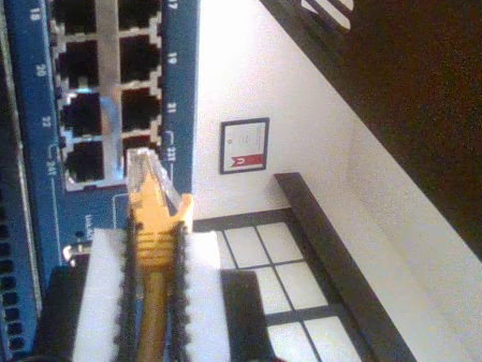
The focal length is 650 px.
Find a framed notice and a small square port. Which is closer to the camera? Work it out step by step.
Framed notice: at (243, 136), depth ≈ 347.8 cm
Small square port: at (140, 56), depth ≈ 15.5 cm
Comparison: 15.5 < 347.8
Closer: small square port
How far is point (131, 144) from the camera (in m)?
0.167
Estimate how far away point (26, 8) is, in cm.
14.2
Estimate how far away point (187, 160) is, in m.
0.173
